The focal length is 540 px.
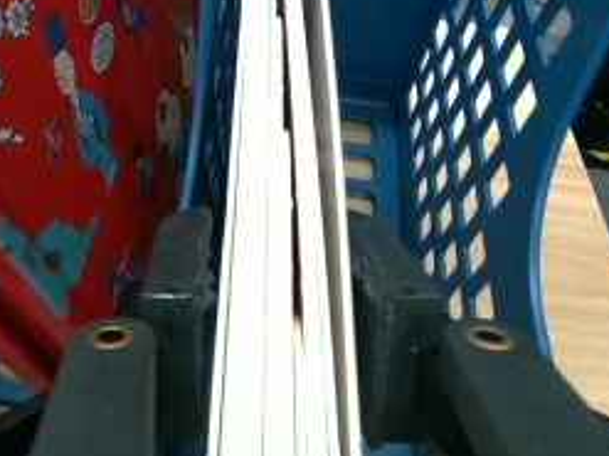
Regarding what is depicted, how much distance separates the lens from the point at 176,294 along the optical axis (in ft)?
0.240

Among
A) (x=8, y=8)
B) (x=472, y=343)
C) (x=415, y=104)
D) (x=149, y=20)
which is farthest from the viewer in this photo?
(x=415, y=104)

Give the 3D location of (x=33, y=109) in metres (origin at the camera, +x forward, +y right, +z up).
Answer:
(0.105, -0.057, 0.025)

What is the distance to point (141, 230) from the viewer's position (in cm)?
16.8

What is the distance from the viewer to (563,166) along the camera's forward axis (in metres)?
0.290

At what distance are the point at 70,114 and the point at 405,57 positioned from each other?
0.190m

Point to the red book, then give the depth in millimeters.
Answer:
[6,107], 96 millimeters

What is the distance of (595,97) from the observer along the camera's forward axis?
1233mm

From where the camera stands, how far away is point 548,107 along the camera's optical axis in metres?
0.135

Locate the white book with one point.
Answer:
(279,168)

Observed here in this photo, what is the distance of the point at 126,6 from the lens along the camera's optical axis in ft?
0.492

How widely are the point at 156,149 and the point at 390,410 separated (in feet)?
0.426

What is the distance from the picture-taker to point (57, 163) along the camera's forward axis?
0.380 feet

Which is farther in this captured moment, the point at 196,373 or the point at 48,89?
the point at 48,89

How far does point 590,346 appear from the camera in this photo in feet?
0.762

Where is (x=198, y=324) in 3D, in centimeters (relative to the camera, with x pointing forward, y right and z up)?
(7.4, -1.5, -1.3)

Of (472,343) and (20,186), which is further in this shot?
(20,186)

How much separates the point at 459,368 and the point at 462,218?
0.118 metres

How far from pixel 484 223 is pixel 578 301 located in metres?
0.108
